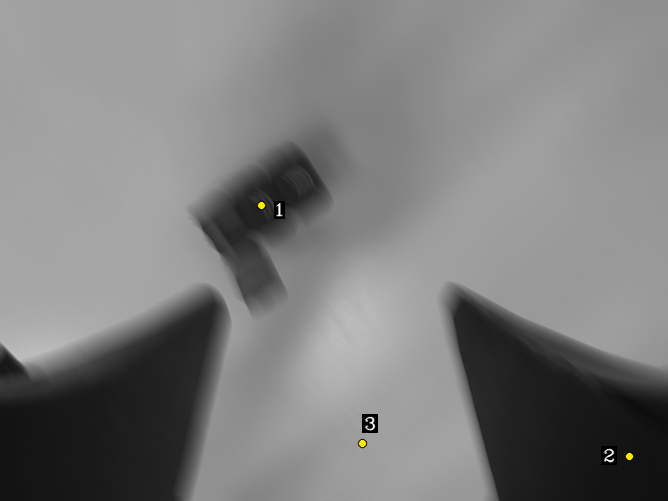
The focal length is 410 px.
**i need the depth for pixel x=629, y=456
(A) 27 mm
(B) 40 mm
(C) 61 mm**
(C)

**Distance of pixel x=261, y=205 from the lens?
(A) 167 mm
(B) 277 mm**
(B)

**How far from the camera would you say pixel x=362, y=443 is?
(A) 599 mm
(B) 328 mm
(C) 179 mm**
(B)

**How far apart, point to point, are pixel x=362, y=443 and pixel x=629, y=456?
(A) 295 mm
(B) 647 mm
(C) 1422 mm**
(A)

